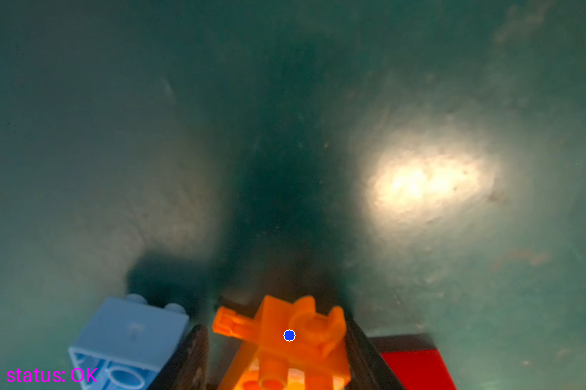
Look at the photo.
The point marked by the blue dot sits 21 mm from the gripper's fingertips.
